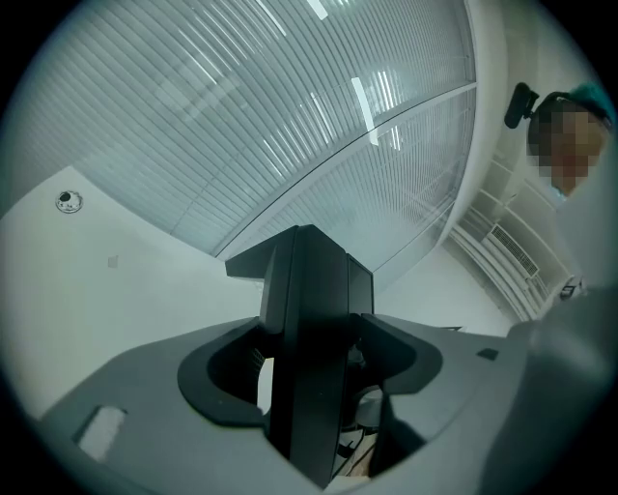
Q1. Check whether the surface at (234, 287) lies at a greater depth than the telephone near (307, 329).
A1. yes

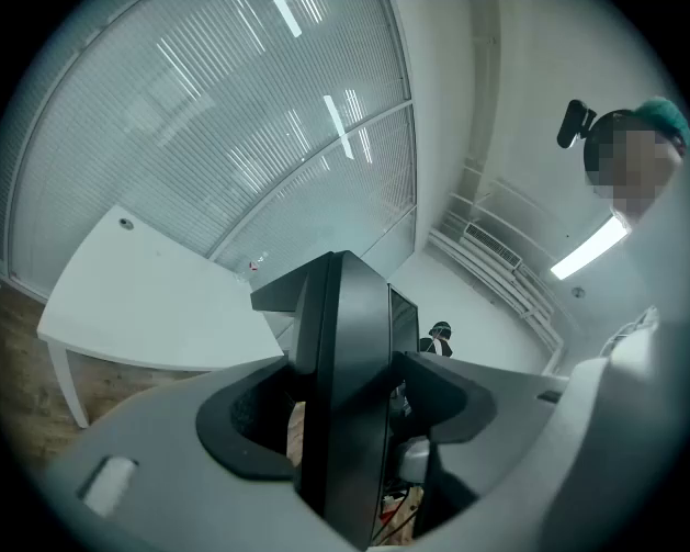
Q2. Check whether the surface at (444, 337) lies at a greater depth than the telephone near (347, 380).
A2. yes

